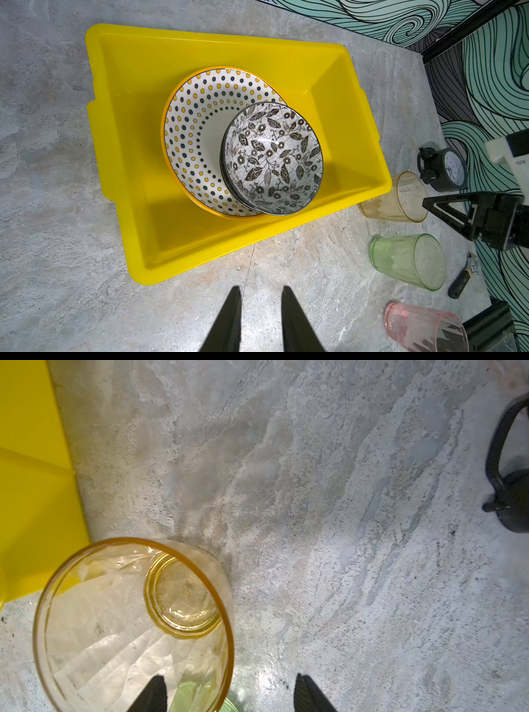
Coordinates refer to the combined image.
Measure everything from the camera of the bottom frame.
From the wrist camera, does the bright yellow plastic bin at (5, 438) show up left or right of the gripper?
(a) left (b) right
(a)
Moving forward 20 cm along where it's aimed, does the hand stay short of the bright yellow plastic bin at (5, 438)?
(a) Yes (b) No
(b)
